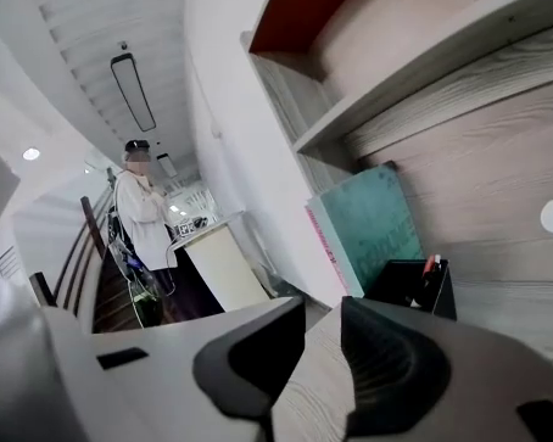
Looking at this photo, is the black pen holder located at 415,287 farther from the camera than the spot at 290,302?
Yes.

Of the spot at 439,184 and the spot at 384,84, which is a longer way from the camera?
spot at 439,184

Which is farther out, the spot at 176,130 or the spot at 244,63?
spot at 176,130

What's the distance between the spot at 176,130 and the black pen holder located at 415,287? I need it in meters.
3.67

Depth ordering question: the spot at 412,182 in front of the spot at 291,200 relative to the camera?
Yes.

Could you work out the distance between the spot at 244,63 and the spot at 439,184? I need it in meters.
0.70

